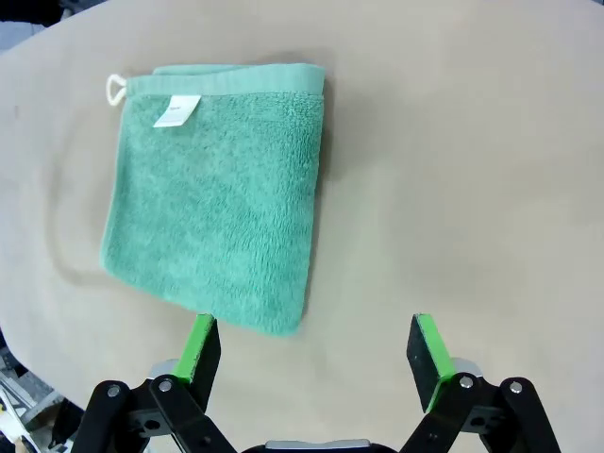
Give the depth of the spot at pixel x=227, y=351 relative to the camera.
around 307 millimeters
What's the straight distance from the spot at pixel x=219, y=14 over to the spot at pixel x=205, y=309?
around 236 millimeters
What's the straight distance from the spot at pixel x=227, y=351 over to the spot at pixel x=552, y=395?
around 312 millimeters
